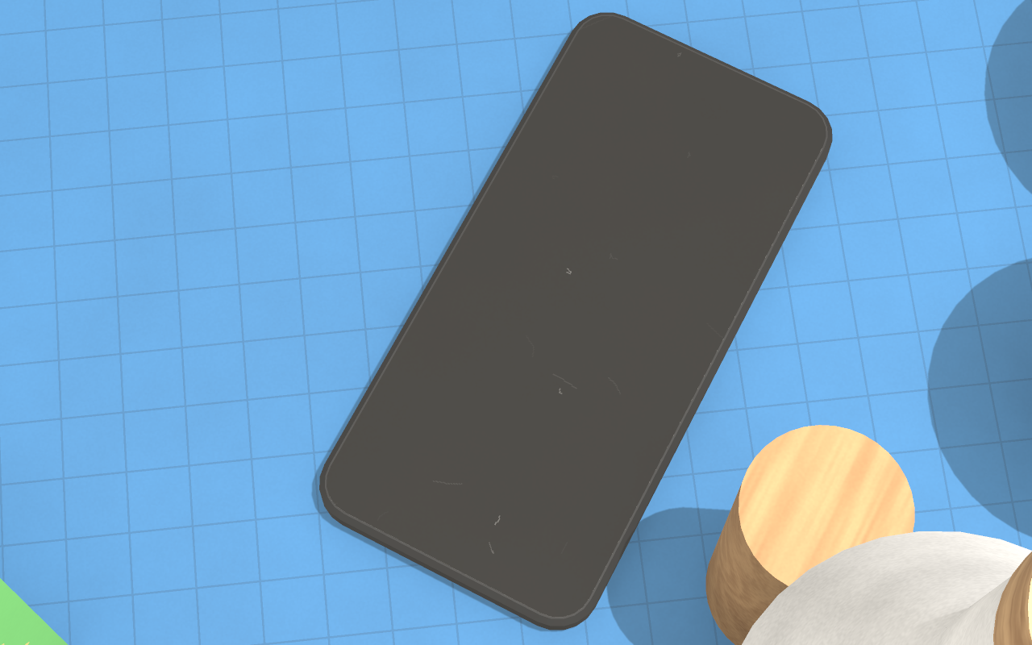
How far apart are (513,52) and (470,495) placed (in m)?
0.128

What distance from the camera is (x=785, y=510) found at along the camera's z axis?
1.510 ft

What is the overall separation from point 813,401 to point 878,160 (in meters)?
0.071

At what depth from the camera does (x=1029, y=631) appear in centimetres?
22.7

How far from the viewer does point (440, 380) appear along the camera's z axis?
1.782 feet

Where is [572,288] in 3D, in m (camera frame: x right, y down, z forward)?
(0.015, -0.009, 0.552)

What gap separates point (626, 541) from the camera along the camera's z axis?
20.89 inches

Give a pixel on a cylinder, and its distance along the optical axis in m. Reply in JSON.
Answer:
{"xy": [801, 518], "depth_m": 0.460}

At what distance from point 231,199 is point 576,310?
0.098m

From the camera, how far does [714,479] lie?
1.783 ft

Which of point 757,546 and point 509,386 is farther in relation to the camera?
point 509,386

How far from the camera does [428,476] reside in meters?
0.535

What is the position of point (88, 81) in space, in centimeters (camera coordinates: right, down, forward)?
(-11.6, -6.6, 57.9)

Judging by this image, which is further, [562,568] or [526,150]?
[526,150]

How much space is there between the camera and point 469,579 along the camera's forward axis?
1.727 ft

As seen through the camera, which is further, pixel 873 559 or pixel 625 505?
pixel 625 505

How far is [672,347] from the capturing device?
54.6 cm

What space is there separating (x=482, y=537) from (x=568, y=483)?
26 mm
